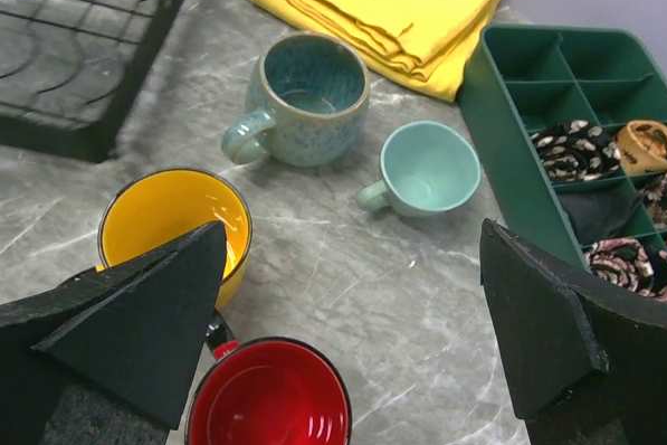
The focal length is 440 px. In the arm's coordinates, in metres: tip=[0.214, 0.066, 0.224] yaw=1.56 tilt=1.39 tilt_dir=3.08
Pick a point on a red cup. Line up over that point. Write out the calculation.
Red cup: pixel (268, 404)
Where the gripper would land: (287, 336)
Offset right in the image ≈ -0.009 m
Offset up in the image ≈ -0.047 m
Image right, in the arm's axes = (cos(yaw), sin(yaw)) = (cos(1.56), sin(1.56)) = (0.011, 1.000)
Image up, in the arm's axes = (-sin(yaw), cos(yaw)) = (-1.000, 0.011)
Move = offset right * image right + offset up * image up = -0.009 * (0.011, 1.000) + (-0.047) * (-1.000, 0.011) = (0.047, -0.010) m
New position = tip + move = (0.214, 0.066) + (0.047, -0.010) = (0.261, 0.056) m
Length of the move = sqrt(0.047^2 + (-0.010)^2) = 0.048 m
Lined up already (within 0.02 m)? 0.048 >= 0.02, so no
